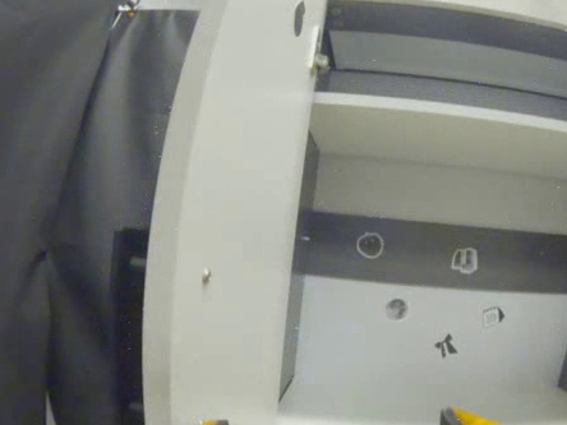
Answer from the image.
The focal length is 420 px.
In this image, which is closer: pixel (x=503, y=401) or pixel (x=526, y=12)?
Answer: Pixel (x=526, y=12)
In this image, which is closer: pixel (x=341, y=7) or pixel (x=282, y=102)?
Answer: Pixel (x=282, y=102)
In this image, which is closer: pixel (x=539, y=24) or pixel (x=229, y=89)?
Answer: Pixel (x=229, y=89)
Taking 9 inches as the threshold, is pixel (x=341, y=15) beyond it from the camera?
Answer: Yep
